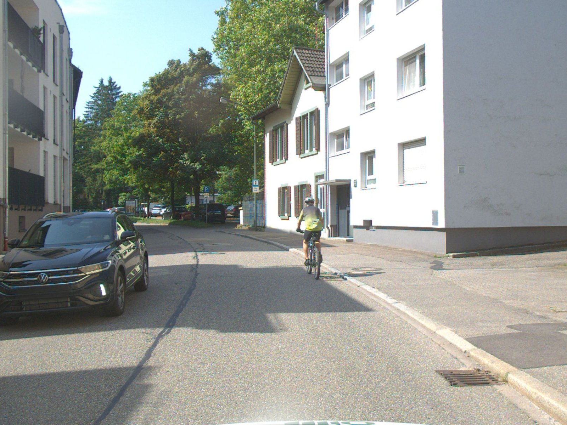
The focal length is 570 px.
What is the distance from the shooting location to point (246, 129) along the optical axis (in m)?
43.9

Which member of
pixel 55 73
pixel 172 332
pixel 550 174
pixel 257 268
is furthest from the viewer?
pixel 55 73

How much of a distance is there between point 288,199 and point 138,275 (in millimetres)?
20847

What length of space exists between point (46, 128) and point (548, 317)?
2462 cm

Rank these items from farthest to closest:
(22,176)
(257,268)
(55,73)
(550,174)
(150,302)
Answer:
(55,73) → (22,176) → (550,174) → (257,268) → (150,302)

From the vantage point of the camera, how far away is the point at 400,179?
19634 millimetres

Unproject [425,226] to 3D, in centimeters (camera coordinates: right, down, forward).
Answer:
(452, 44, 1815)

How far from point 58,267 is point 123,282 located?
945 mm

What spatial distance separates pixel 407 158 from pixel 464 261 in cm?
489

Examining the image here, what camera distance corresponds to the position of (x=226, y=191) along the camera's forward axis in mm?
66967

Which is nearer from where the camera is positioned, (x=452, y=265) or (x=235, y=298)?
(x=235, y=298)

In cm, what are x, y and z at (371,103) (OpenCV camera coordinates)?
(342, -404, 2204)

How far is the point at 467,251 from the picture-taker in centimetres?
1703

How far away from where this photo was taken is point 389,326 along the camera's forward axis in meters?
7.53

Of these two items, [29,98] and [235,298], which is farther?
[29,98]

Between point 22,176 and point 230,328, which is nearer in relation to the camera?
point 230,328

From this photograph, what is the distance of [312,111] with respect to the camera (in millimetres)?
27498

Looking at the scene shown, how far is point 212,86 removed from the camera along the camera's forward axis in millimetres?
47290

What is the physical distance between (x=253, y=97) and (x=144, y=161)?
10955mm

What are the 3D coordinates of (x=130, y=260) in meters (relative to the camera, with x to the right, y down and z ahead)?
(-2.48, 0.74, 9.37)

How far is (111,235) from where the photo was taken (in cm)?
1064

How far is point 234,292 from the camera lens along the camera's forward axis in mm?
10677

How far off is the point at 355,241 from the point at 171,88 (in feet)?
97.1
